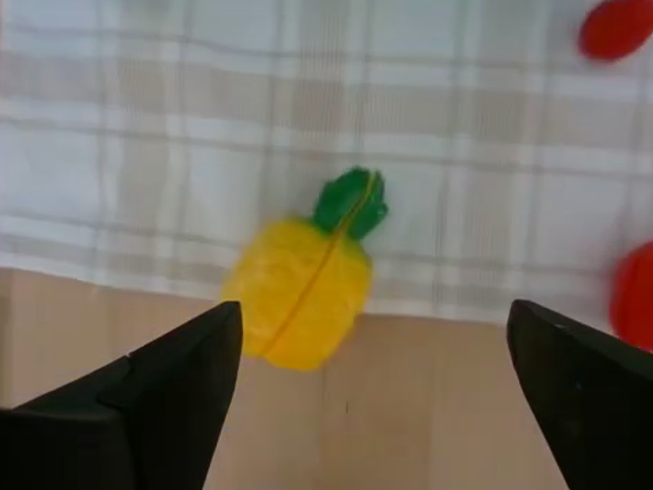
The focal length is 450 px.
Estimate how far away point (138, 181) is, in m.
0.181
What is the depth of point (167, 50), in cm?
18.1
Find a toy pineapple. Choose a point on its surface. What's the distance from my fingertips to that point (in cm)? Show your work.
Where the fingertips would meet: at (365, 324), depth ≈ 11.0 cm
Toy pineapple: at (300, 278), depth ≈ 14.4 cm
Forward = object depth - fingertip depth = 14.4 - 11.0 = 3.4 cm
Right of the fingertips ≈ -1.8 cm
Down from the fingertips ≈ -0.9 cm
Straight-line distance = √(forward² + right² + down²) = √(3.4² + (-1.8)² + (-0.9)²) = 4.0 cm
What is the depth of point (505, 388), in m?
0.183
